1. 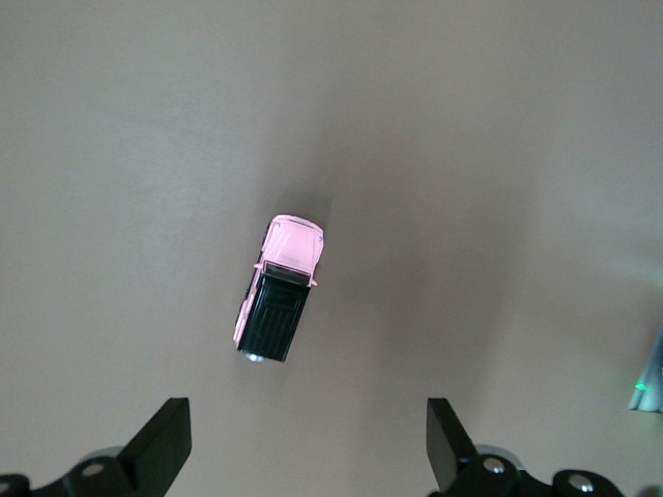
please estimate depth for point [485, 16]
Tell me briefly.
Estimated at 0.380 metres.
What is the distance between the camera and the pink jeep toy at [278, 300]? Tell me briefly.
Roughly 0.341 metres from the viewpoint.
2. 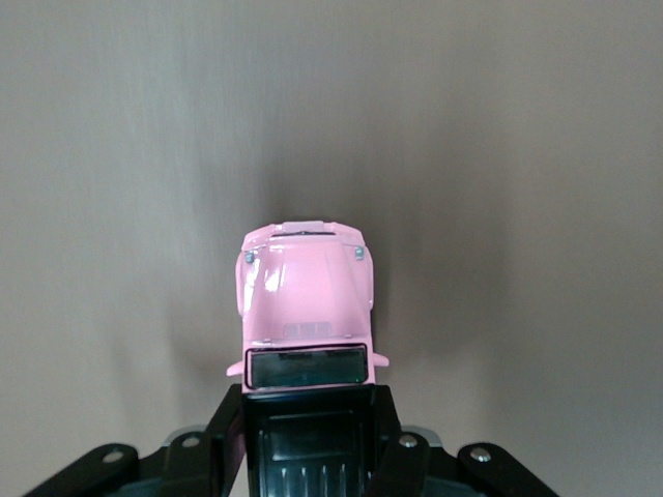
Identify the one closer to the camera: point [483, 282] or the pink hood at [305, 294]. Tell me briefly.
It looks like the pink hood at [305, 294] is nearer.
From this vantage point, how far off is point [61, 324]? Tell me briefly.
0.161 metres or so.
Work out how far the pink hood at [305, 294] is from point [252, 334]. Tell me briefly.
Somewhere around 0.023 metres.
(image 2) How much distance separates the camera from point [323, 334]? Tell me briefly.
I'd say 0.146 metres.
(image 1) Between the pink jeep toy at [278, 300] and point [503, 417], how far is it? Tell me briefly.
The distance is about 0.316 metres.
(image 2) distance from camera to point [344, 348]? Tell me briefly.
0.143 metres or so.
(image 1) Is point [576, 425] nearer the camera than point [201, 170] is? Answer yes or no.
no
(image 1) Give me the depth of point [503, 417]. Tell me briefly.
Point [503, 417] sits about 0.468 metres away.
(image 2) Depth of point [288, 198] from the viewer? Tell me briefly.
Somewhere near 0.164 metres.
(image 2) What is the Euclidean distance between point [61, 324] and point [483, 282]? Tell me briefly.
It's about 0.179 metres.
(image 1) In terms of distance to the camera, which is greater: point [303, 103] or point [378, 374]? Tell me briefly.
Point [378, 374], by depth.
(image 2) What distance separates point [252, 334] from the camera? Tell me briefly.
The depth is 0.143 metres.
